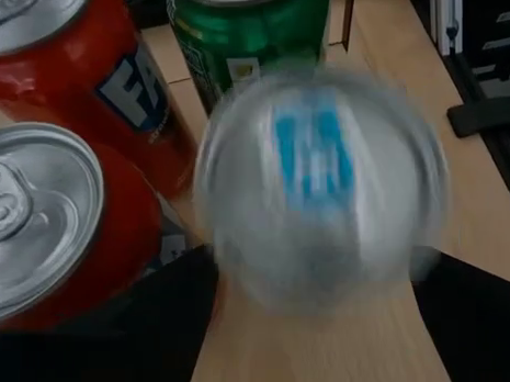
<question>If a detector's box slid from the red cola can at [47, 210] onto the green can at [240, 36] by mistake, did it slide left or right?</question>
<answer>right</answer>
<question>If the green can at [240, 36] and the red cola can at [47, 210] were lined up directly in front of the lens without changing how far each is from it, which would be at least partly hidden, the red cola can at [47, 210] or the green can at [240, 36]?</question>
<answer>the green can</answer>
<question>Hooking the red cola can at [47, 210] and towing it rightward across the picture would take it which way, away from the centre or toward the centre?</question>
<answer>toward the centre</answer>
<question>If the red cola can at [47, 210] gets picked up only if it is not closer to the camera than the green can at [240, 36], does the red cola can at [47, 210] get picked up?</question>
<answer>no</answer>
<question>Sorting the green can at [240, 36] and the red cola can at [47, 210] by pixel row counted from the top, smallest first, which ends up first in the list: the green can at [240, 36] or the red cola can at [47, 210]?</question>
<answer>the green can</answer>
